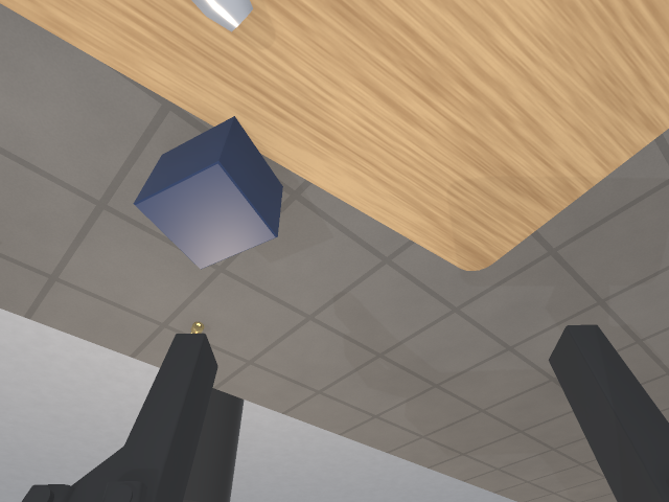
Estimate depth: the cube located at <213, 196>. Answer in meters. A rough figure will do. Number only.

0.12

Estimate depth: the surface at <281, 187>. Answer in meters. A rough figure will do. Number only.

0.15

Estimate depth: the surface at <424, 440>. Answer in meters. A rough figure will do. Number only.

0.32

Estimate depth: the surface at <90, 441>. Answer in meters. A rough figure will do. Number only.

2.31

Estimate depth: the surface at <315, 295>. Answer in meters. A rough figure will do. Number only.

0.20

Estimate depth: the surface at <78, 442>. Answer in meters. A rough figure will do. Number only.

2.31

